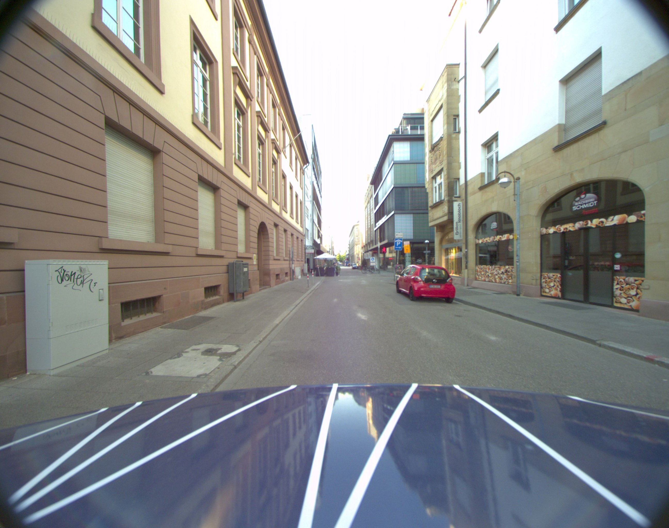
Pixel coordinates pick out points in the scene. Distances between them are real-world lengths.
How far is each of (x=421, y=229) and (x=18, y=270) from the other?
30.2 metres

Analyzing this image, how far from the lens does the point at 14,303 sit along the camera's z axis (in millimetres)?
2959

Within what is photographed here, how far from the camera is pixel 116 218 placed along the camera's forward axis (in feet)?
15.1

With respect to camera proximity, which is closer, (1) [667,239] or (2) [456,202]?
(1) [667,239]

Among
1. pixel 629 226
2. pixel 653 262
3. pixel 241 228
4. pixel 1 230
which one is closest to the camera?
pixel 1 230

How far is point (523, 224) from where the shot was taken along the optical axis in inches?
358

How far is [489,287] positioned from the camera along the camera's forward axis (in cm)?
1133

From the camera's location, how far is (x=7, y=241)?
9.59 ft

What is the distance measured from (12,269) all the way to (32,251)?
0.30 meters

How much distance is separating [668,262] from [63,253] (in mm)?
11431

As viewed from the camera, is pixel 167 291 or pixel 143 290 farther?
pixel 167 291

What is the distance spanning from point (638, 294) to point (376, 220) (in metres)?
38.4

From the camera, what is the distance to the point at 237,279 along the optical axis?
8.50 meters

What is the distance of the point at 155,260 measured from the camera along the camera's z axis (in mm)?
5280

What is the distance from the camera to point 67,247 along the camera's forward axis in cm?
357

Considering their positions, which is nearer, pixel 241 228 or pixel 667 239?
pixel 667 239

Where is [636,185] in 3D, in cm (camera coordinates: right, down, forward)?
(722, -195, 565)

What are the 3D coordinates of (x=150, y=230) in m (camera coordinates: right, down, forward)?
(-4.22, -0.82, 5.37)

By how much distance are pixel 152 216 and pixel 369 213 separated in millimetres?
53202

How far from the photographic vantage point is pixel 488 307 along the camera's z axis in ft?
26.8

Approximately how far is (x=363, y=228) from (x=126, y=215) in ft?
228

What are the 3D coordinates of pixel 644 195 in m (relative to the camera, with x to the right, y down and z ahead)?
(7.21, -1.67, 5.49)

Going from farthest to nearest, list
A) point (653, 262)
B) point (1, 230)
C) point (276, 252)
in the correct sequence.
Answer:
point (276, 252) > point (653, 262) > point (1, 230)
